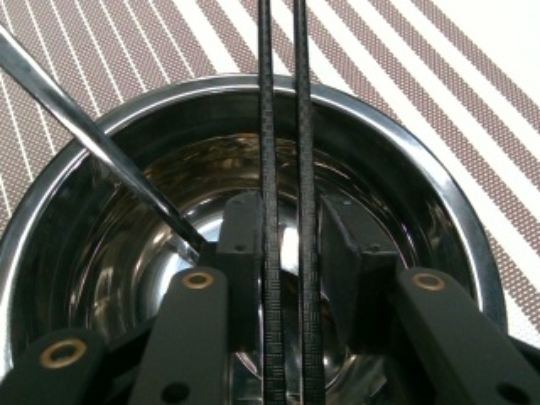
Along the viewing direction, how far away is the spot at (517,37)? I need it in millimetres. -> The depth is 209 mm.
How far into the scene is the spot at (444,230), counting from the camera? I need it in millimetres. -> Approximately 110 mm.
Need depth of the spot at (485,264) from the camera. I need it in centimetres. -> About 10.2 cm.
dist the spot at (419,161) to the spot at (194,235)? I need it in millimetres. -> Just about 76 mm.
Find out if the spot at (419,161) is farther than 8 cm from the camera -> Yes
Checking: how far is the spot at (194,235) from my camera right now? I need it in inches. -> Looks like 4.8 in.
